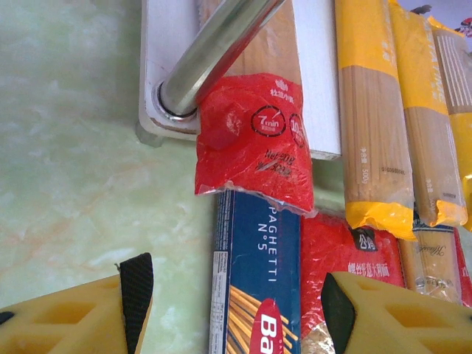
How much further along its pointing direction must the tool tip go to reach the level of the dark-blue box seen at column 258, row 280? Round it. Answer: Roughly 9 centimetres.
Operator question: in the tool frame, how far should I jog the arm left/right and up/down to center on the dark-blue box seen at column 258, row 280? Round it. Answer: Move 1 centimetre to the right and 11 centimetres down.
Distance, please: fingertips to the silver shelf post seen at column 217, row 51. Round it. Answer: About 9 centimetres straight-line.
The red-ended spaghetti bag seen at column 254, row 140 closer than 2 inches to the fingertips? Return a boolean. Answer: False
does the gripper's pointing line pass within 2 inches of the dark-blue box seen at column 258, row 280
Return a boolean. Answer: False
